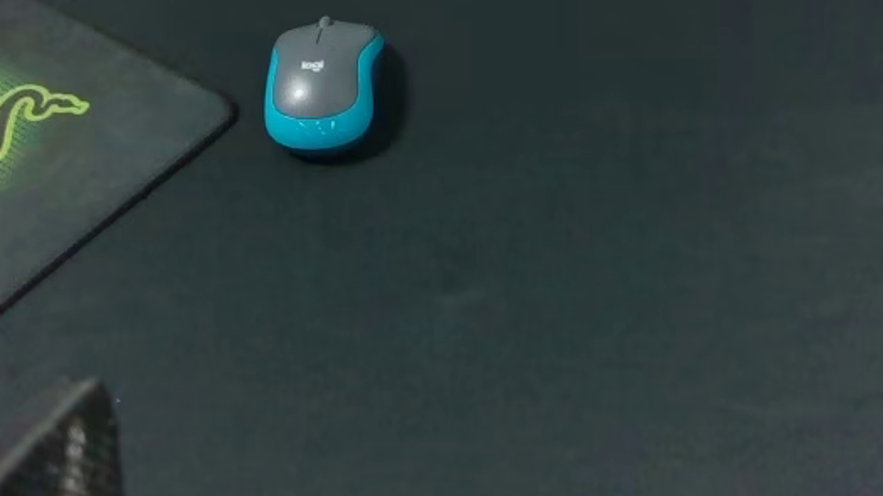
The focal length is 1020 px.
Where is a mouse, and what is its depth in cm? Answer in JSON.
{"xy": [323, 64], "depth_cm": 50.1}
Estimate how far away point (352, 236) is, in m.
0.47
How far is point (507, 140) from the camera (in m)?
0.51
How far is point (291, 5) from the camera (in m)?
0.60
